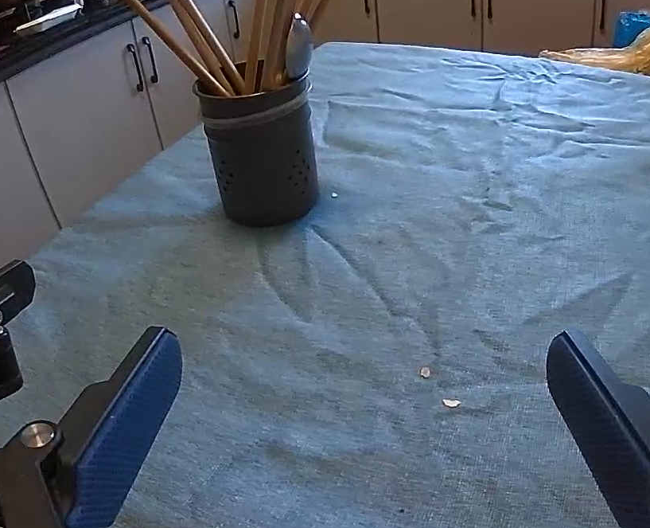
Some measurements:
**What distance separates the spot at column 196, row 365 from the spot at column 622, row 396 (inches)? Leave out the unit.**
8.6

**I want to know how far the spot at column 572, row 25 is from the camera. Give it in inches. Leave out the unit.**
48.7

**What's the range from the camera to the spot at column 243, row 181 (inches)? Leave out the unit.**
12.8

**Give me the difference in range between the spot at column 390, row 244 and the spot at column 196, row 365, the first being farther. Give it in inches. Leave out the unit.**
2.4

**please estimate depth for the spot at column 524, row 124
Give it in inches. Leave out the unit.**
16.9

